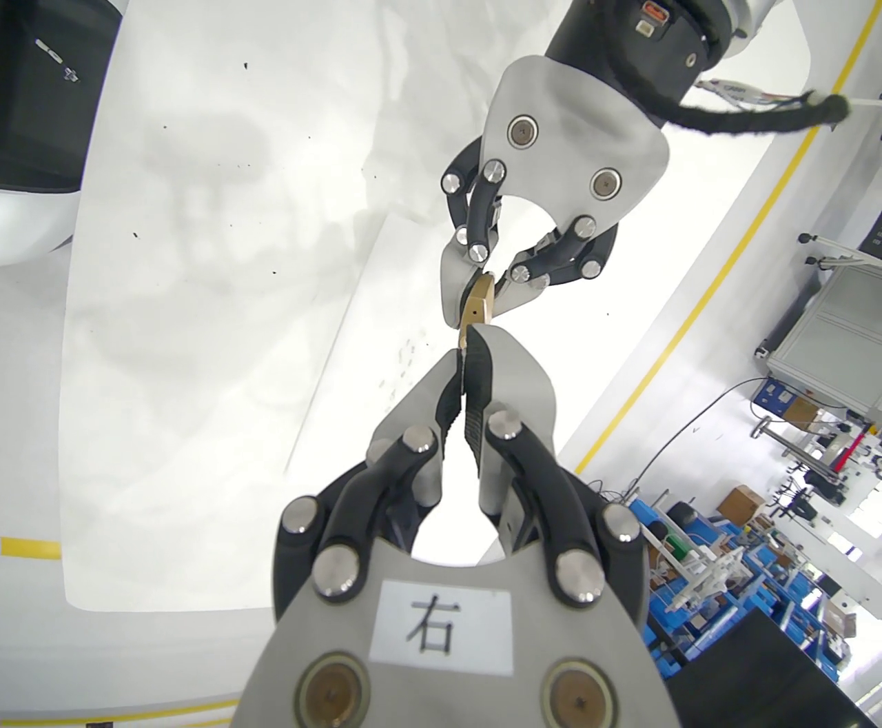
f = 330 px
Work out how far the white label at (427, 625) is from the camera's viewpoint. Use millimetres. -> 56
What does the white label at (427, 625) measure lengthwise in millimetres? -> 24
